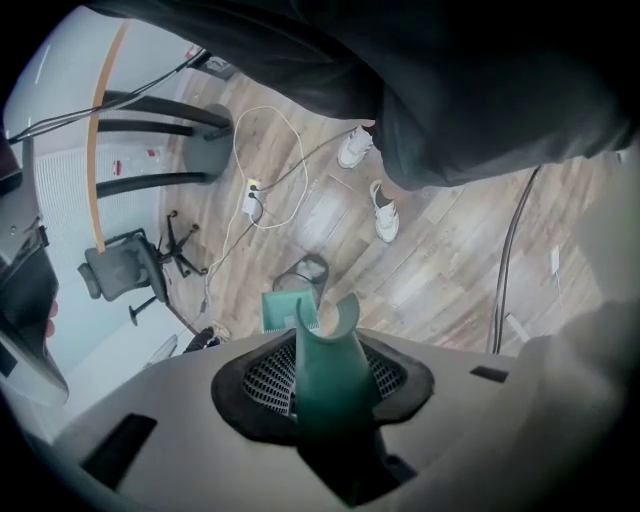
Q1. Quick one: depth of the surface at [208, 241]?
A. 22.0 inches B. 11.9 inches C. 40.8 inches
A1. C.

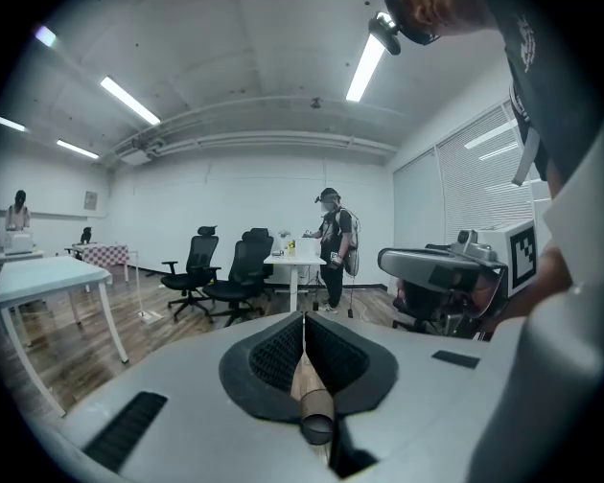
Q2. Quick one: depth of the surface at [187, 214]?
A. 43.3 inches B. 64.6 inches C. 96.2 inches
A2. C.

